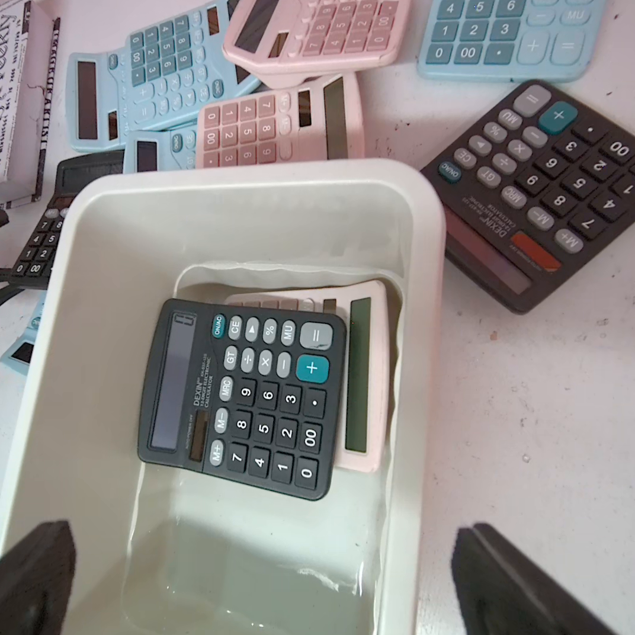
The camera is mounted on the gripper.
What distance along the pointing axis separates the jaws from the cream-white box at (250, 172)?
About 15.5 cm.

Is the tool tip left of the cream-white box at (250, 172)? Answer yes or no.
no

you need to point at the cream-white box at (250, 172) - up or down in your camera picture?
Direction: up.

